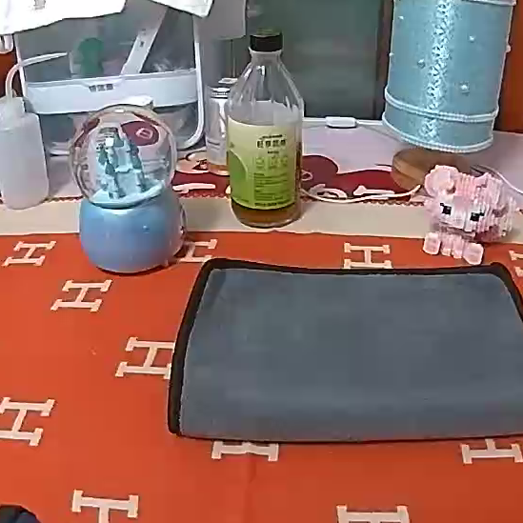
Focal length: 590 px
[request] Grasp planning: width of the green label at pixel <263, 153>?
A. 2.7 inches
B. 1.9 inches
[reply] A
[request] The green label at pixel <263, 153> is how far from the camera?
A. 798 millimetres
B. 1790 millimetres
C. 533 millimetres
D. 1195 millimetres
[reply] C
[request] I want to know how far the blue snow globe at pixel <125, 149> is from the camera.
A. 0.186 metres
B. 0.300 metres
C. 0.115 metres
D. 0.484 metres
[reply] D
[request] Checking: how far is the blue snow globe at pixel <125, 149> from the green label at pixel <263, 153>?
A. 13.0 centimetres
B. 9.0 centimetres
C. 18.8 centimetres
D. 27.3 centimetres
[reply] A
